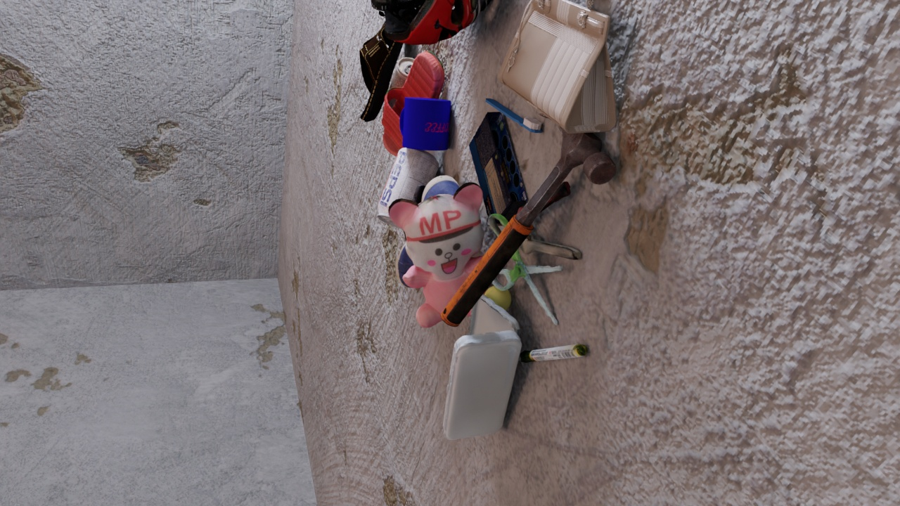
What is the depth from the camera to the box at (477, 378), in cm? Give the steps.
Edge pixels: (492, 300), (461, 439)
True size across the line of sight ≈ 20.5 cm
Size in pixels = √((492 - 461)² + (439 - 300)²) = 142 px
Focal length ≈ 650 px
Depth = focal length × true size / size in pixels = 650 × 20.5 / 142 = 93.8 cm
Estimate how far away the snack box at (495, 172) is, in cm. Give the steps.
Edge pixels: (483, 118), (511, 217)
True size across the line of sight ≈ 14.8 cm
Size in pixels = √((511 - 483)² + (217 - 118)²) = 103 px
Depth = focal length × true size / size in pixels = 650 × 14.8 / 103 = 93.4 cm
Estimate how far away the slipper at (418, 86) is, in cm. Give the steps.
Edge pixels: (441, 64), (383, 143)
True size across the line of sight ≈ 18.5 cm
Size in pixels = √((441 - 383)² + (143 - 64)²) = 98 px
Depth = focal length × true size / size in pixels = 650 × 18.5 / 98 = 122.7 cm
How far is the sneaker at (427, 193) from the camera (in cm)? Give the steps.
Edge pixels: (450, 176), (398, 274)
True size across the line of sight ≈ 18.7 cm
Size in pixels = √((450 - 398)² + (274 - 176)²) = 111 px
Depth = focal length × true size / size in pixels = 650 × 18.7 / 111 = 109.5 cm
